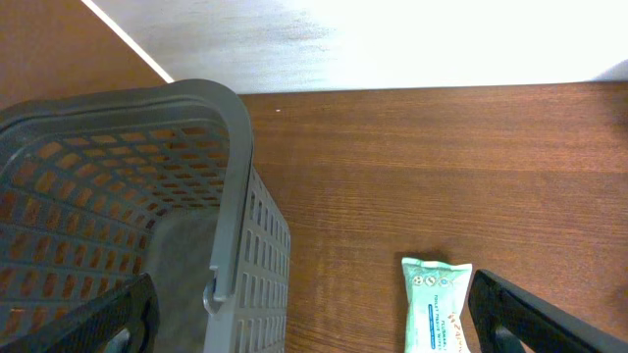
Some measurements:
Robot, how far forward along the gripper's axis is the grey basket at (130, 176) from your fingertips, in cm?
30.5 cm.
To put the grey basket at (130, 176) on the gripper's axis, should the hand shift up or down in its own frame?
It's down.
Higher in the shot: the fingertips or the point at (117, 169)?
In the shot, the point at (117, 169) appears higher than the fingertips.
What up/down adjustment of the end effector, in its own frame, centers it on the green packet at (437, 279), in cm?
Move 21.7 cm down.
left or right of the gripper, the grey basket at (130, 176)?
It's left for the grey basket at (130, 176).
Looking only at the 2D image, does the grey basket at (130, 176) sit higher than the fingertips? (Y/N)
Y.
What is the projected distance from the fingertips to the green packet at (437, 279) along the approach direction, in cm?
Looks like 22.9 cm.
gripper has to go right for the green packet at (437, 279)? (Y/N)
Y.
